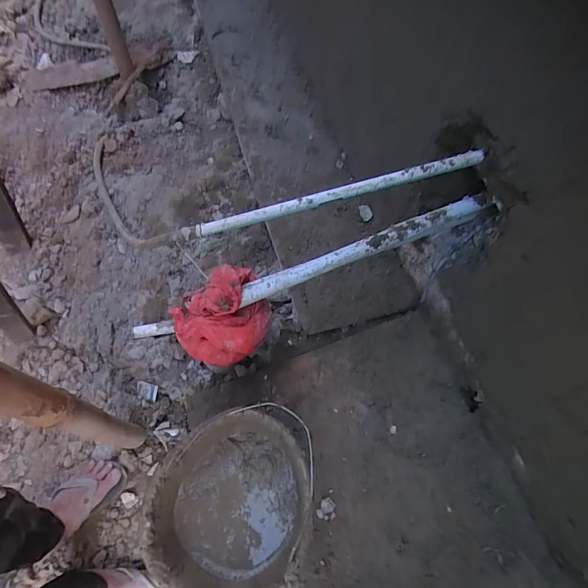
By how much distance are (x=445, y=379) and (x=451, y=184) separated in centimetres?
41.6

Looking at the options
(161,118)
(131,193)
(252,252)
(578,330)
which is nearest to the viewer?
(578,330)

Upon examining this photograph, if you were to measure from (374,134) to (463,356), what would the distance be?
1.937 ft

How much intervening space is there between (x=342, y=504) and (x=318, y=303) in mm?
433

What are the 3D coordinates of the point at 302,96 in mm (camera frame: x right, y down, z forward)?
(29, -636, 1202)

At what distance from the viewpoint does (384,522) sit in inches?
29.74

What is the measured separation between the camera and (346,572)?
738mm

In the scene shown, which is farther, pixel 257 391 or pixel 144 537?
pixel 257 391

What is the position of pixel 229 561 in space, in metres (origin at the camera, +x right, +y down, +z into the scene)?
(-0.112, 0.469, 0.655)

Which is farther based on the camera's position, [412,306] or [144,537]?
[412,306]

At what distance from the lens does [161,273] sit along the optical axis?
1047 millimetres

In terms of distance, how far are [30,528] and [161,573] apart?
0.320m

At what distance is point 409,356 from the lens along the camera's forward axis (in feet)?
2.827

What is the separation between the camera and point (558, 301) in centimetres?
53.2

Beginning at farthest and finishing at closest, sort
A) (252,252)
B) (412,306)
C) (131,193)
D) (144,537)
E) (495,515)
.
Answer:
(131,193) > (252,252) > (412,306) > (495,515) > (144,537)

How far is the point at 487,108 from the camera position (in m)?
0.570

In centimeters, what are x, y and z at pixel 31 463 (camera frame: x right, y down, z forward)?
(-65.7, 42.4, 93.7)

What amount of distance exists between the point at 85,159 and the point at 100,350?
0.751m

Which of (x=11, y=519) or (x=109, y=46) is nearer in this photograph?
(x=11, y=519)

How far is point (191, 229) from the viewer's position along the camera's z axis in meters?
0.662

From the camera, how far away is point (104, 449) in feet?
3.087

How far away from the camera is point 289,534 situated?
67.6 cm

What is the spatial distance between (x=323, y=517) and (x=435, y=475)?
245 mm
